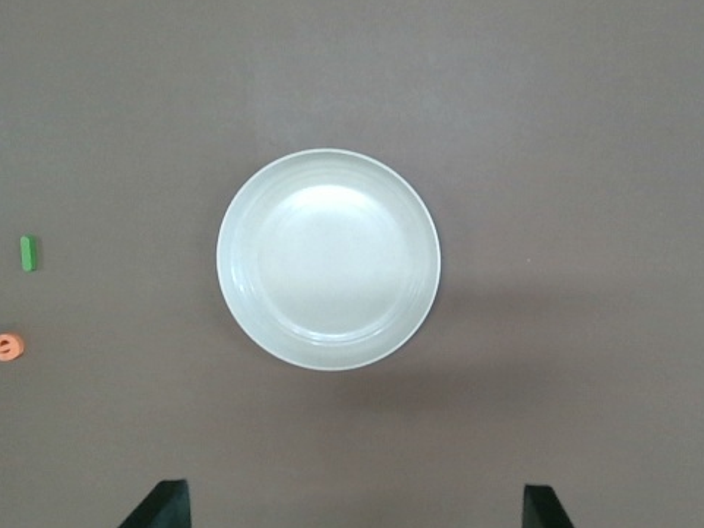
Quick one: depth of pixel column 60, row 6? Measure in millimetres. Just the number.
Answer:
523
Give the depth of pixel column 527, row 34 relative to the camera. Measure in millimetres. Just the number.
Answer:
491
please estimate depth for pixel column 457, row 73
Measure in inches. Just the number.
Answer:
19.7
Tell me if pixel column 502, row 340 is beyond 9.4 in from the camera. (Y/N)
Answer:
Y
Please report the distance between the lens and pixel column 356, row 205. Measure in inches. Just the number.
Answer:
20.4
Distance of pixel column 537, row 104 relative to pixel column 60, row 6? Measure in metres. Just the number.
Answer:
0.427
